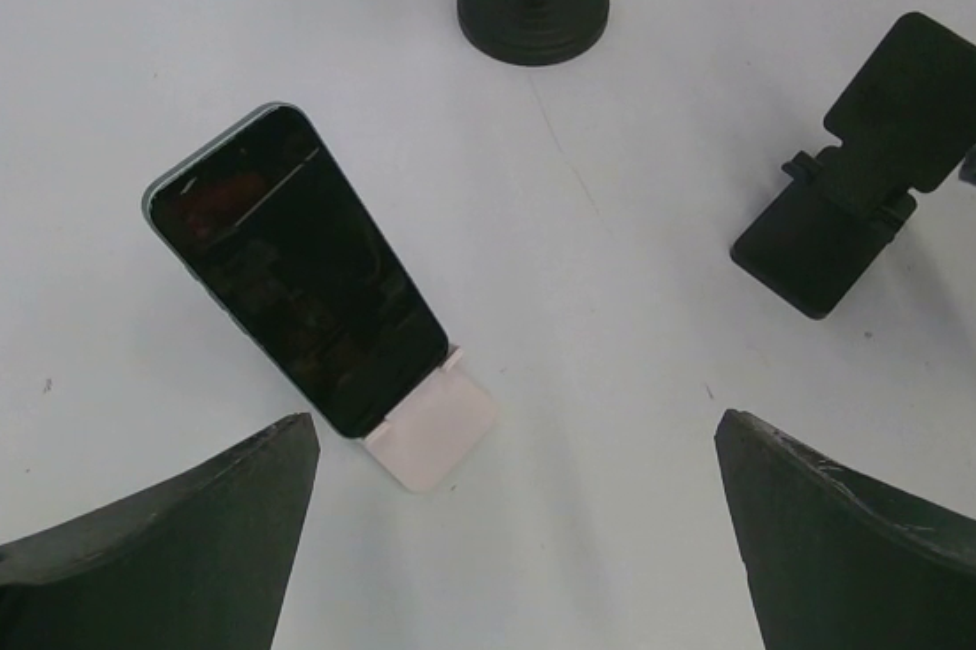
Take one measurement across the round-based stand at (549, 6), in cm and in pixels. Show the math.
Actual size ≈ 11.0 cm
Edges: (457, 6), (608, 6)
Apparent size = 608 - 457 = 151 px
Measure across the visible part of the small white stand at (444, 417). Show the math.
Actual size ≈ 6.6 cm
Edges: (391, 472), (476, 386)
Apparent size = √((476 - 391)² + (472 - 386)²) = 121 px
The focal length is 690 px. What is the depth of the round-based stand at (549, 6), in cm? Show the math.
Depth = focal length × actual size / apparent size = 690 × 11.0 / 151 = 50.3 cm
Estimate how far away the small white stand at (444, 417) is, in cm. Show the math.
Depth = focal length × actual size / apparent size = 690 × 6.6 / 121 = 37.6 cm
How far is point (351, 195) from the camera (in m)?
0.288
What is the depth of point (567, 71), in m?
0.492
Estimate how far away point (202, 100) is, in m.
0.480
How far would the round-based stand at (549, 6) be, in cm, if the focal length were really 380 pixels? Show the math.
Depth = focal length × actual size / apparent size = 380 × 11.0 / 151 = 27.7 cm
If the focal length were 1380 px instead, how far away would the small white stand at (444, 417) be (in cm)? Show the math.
Depth = focal length × actual size / apparent size = 1380 × 6.6 / 121 = 75.3 cm
